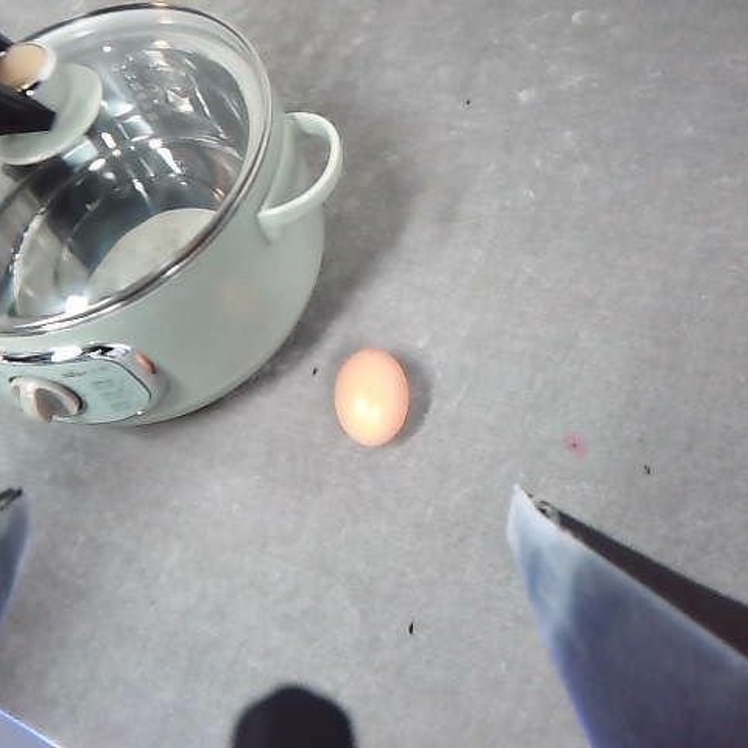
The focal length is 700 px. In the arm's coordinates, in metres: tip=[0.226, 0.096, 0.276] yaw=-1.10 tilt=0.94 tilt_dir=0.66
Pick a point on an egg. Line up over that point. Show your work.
Egg: pixel (373, 395)
Going straight down, the gripper lands at: (412, 690)
Error right in the picture: about -0.004 m
Error up in the picture: about 0.146 m
Picture right, in the arm's axes = (cos(yaw), sin(yaw)) = (cos(-1.10), sin(-1.10)) = (0.454, -0.891)
Picture up, in the arm's axes = (-sin(yaw), cos(yaw)) = (0.891, 0.454)
Move = error right * picture right + error up * picture up = -0.004 * (0.454, -0.891) + 0.146 * (0.891, 0.454) = (0.128, 0.070) m
New position = tip + move = (0.226, 0.096) + (0.128, 0.070) = (0.354, 0.166) m
Distance to move = sqrt(0.128^2 + 0.070^2) = 0.146 m
Lined up already (within 0.02 m)? 0.146 >= 0.02, so no
